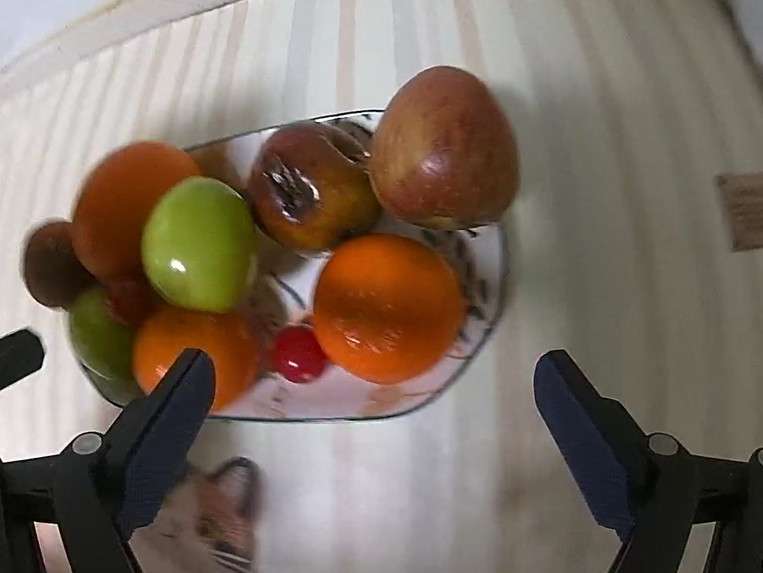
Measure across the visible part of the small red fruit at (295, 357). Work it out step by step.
Actual span ≈ 2.9 cm
Edges: (281, 328), (308, 383)
Span in the image = sqrt((308 - 281)^2 + (383 - 328)^2) = 61 px
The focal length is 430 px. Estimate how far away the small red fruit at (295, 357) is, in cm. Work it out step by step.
Depth = focal length * actual span / span in the image = 430 * 2.9 / 61 = 20.4 cm
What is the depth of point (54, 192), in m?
0.30
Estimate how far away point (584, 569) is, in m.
0.15
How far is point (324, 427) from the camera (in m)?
0.21
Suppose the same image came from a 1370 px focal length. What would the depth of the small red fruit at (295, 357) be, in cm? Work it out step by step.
Depth = focal length * actual span / span in the image = 1370 * 2.9 / 61 = 65.1 cm
